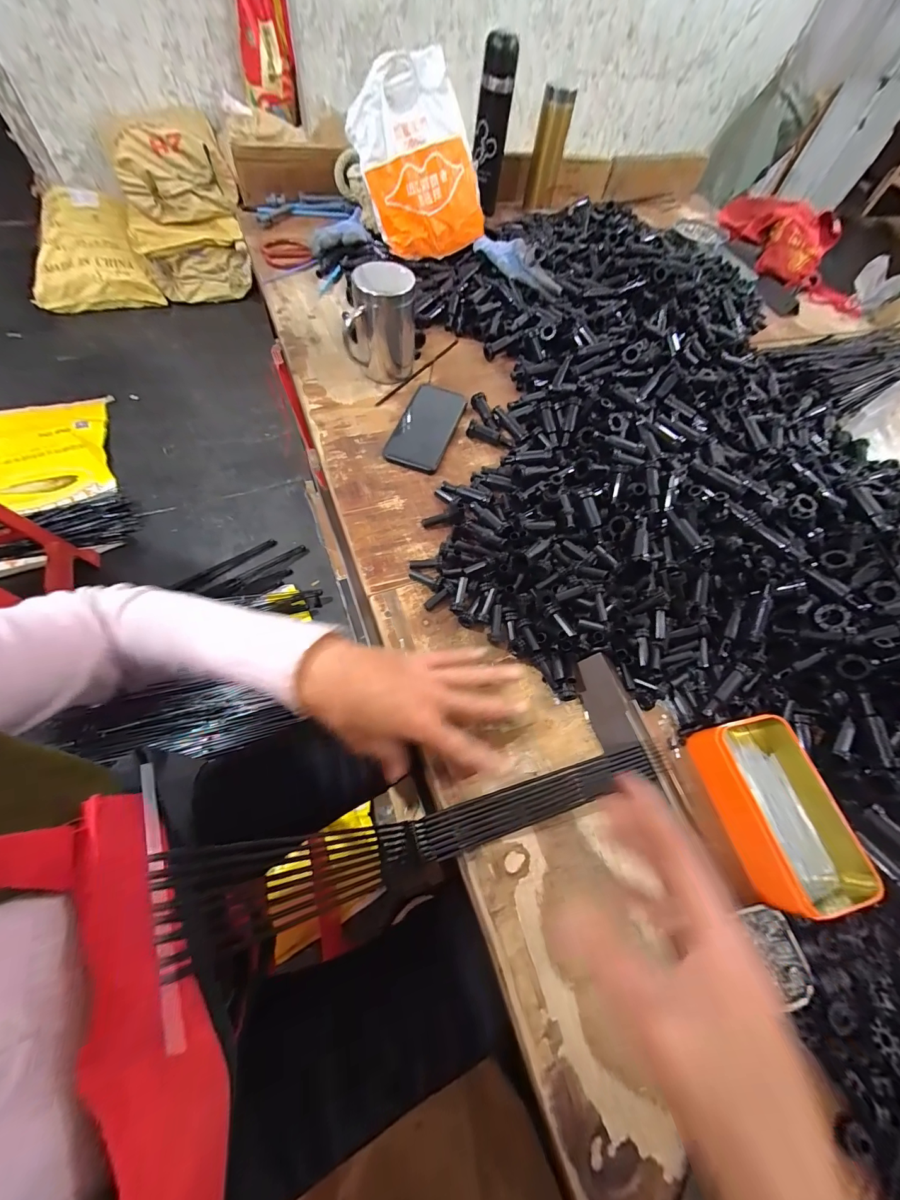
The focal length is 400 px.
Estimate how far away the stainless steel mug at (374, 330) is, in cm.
55.4
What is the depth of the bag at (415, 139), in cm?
68.1
